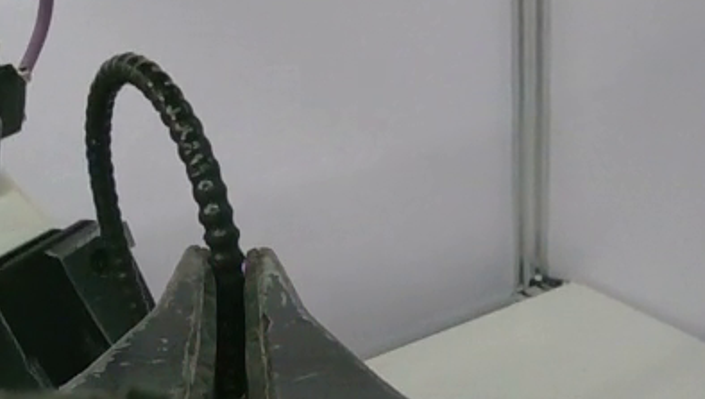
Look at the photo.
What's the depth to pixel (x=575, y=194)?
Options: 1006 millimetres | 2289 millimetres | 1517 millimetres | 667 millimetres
1006 millimetres
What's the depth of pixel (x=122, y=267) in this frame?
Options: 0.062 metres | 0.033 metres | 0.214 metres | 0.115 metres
0.214 metres
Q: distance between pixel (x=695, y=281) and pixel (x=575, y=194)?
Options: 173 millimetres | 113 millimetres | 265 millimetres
173 millimetres
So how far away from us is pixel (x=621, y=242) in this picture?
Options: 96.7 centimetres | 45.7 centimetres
96.7 centimetres
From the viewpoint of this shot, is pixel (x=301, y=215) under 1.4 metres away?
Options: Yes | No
Yes
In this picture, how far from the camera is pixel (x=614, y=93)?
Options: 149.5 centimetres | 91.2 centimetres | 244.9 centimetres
91.2 centimetres
